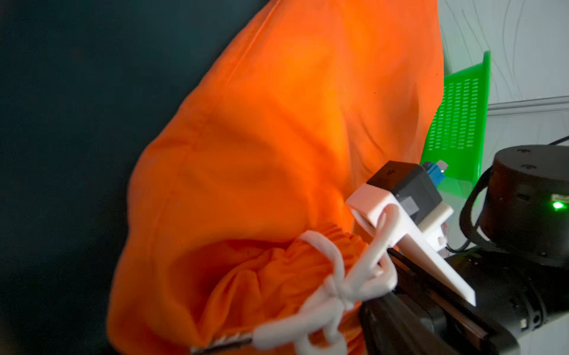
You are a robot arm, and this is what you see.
Please give the three-axis offset from the jaws to the cloth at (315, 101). I need it in meters. A rough figure will do.
Answer: right: 0.02, up: 0.07, forward: 0.06
